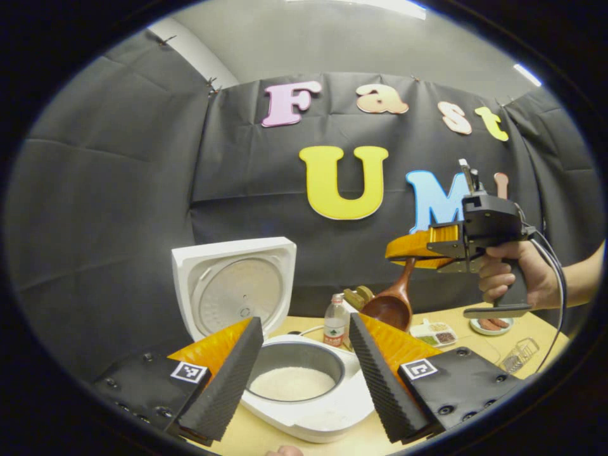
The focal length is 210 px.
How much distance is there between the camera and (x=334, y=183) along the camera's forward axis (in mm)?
778

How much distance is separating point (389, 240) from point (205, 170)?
0.899 meters

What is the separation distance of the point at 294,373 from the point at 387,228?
0.671 metres

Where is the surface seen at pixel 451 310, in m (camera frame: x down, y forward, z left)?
(0.432, 0.684, -0.692)

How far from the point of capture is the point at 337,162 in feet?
2.574

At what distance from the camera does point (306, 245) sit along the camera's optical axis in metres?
0.804

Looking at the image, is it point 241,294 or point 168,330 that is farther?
point 168,330

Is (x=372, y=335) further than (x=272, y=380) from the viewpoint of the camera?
No

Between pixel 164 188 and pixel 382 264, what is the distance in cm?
96.3

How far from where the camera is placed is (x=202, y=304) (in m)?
0.278

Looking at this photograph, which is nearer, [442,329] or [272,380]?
[272,380]

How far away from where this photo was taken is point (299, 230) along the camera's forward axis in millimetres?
805

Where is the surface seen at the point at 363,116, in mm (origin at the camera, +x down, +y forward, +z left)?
(-580, 761, -269)

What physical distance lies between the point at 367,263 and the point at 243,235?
0.532 m

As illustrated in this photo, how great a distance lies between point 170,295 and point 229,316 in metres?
0.521

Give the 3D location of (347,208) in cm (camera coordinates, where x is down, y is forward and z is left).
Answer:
(-8.7, 77.9, -17.1)

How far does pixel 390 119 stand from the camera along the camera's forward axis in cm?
74.0

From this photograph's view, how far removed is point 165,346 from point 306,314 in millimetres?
655

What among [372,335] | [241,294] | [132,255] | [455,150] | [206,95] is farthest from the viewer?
[206,95]

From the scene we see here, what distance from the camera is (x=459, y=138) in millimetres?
680

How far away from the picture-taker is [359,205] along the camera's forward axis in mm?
773

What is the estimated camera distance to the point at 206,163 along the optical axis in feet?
2.764

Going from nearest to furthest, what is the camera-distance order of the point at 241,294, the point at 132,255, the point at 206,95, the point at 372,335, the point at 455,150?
the point at 372,335 → the point at 241,294 → the point at 132,255 → the point at 455,150 → the point at 206,95
